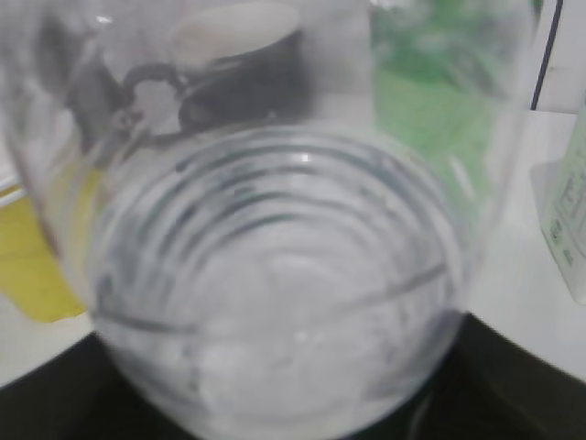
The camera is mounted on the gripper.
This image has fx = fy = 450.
[INFO] the point at (546, 122) vs the point at (20, 341) farther: point at (546, 122)
[INFO] the point at (553, 213) vs the point at (546, 386) farther: point at (553, 213)
[INFO] the point at (557, 239) distance to camera (cm): 21
[INFO] the point at (558, 332) camera range (cm): 19
